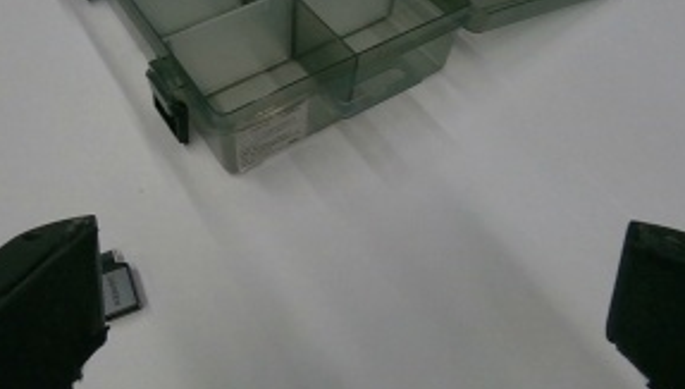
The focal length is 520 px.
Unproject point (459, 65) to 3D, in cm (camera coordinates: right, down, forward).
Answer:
(6.1, -6.8, 27.7)

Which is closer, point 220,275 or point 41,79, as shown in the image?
point 220,275

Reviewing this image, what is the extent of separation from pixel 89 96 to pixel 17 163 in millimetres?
46

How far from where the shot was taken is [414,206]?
22.7 cm

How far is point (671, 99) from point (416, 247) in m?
0.163

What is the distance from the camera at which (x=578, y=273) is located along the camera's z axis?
0.708 ft

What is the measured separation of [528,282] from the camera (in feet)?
0.695

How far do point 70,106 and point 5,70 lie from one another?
44 mm

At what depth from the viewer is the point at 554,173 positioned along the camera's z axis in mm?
244

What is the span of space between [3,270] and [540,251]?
200 mm

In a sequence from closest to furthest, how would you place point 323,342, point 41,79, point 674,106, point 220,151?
1. point 323,342
2. point 220,151
3. point 41,79
4. point 674,106

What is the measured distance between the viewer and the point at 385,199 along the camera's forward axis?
0.228m

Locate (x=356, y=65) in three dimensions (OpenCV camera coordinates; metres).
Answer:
(0.006, -0.052, 0.212)

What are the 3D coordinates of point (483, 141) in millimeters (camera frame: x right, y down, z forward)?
(66, -25, 250)

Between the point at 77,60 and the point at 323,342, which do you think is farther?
the point at 77,60

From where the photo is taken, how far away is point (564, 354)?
0.197 metres

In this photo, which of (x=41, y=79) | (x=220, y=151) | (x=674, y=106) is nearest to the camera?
(x=220, y=151)

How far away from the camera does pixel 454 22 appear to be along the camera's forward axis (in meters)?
0.236

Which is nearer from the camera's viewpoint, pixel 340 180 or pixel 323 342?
pixel 323 342

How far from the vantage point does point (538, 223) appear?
0.228 metres

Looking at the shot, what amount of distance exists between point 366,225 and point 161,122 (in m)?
0.107

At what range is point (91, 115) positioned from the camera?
0.235 metres

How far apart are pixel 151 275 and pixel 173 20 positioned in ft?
0.443
